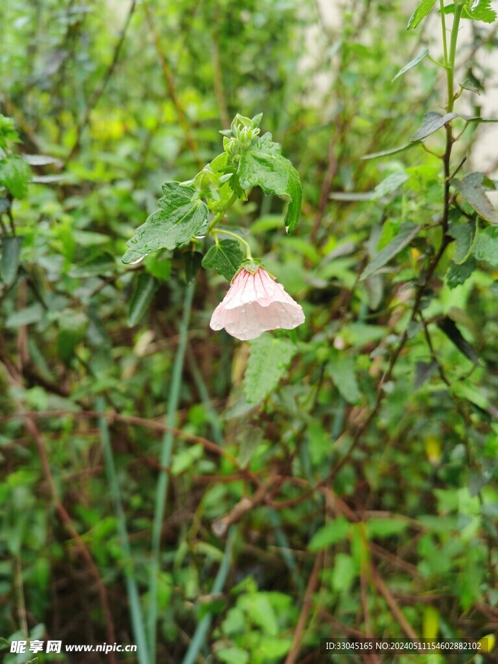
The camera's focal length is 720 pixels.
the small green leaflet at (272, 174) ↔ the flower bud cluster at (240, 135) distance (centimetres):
2.3
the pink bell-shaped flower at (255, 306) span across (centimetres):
3.9
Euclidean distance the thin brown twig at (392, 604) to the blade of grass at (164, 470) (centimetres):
18.7
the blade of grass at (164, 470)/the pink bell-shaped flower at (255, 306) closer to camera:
pink bell-shaped flower
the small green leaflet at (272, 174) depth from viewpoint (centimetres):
29.6
